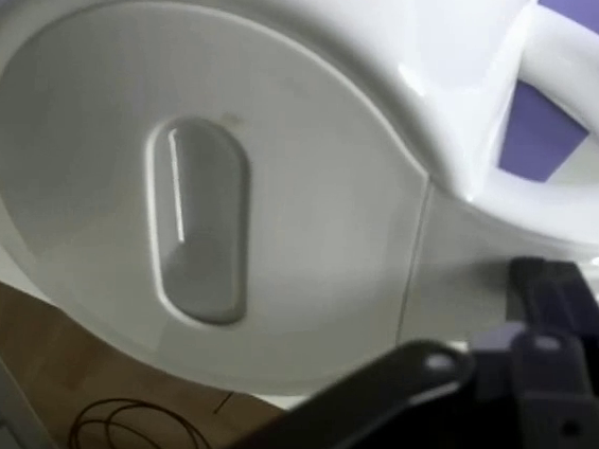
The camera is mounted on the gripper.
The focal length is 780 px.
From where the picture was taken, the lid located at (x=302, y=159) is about 160 mm away.
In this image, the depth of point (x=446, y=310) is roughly 180 mm.
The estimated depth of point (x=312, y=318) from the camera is 188 mm.
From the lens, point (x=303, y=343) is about 195 mm away.
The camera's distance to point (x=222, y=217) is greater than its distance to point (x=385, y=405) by 69 mm.
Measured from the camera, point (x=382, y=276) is 176 mm away.
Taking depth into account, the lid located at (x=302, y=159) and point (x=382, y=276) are 35 mm apart.
